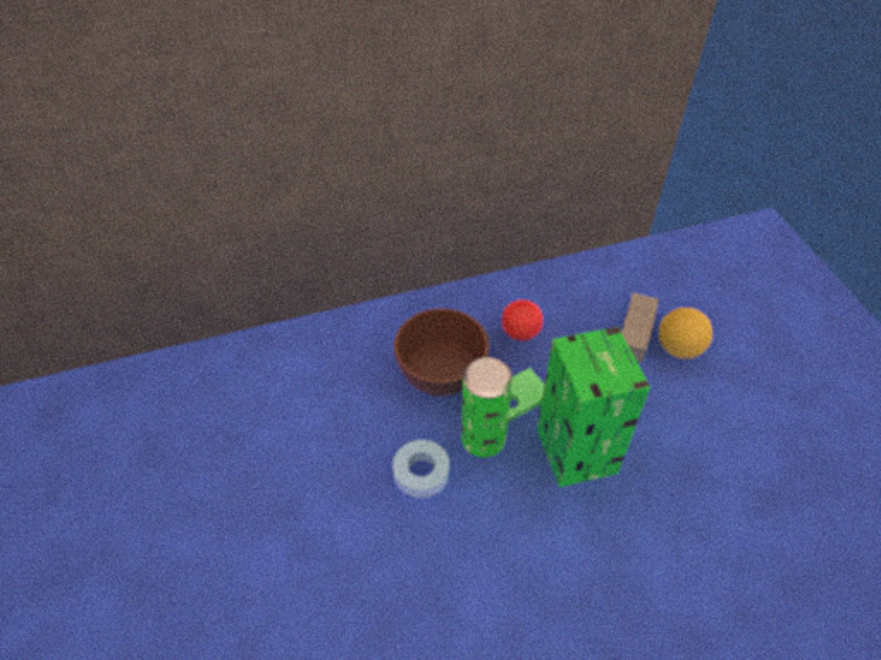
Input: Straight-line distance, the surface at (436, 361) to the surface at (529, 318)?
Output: 13.4 centimeters.
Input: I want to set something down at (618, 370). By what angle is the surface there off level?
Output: 0°.
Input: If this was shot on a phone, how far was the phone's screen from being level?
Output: 40°.
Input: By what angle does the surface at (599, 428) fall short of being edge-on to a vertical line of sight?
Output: 0°.
